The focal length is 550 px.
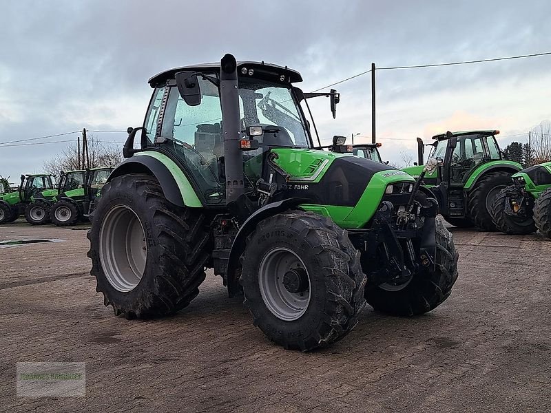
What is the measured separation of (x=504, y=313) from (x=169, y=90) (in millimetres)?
4306

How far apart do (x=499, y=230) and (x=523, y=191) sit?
1.66 meters

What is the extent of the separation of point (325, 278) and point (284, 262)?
0.69 m

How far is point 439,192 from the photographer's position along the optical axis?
222 inches

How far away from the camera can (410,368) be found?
4.05m

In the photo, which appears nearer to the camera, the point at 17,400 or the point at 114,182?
the point at 17,400

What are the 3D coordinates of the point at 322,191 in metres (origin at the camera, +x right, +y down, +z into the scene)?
(0.43, -0.14, 4.98)

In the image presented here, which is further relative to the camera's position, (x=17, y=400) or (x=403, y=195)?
(x=403, y=195)

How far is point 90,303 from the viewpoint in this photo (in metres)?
6.63

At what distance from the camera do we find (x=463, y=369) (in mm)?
4020

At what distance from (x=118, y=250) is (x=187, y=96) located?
223cm

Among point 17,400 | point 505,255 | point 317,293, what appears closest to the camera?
point 17,400

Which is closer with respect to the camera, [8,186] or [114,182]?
[114,182]

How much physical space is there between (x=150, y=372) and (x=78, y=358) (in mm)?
739

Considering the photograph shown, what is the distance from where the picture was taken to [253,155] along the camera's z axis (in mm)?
5484

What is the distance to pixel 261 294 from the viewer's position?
4.71 metres

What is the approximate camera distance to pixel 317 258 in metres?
4.24

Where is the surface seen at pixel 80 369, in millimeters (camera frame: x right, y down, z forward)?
(-1484, 1242, 4180)

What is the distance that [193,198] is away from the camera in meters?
5.50

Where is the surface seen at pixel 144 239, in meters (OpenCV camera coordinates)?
(-1.48, 0.38, 6.18)

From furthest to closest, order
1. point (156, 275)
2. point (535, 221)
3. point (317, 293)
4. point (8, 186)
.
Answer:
point (8, 186) → point (535, 221) → point (156, 275) → point (317, 293)

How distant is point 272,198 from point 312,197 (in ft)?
1.30

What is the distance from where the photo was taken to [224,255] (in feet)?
18.1
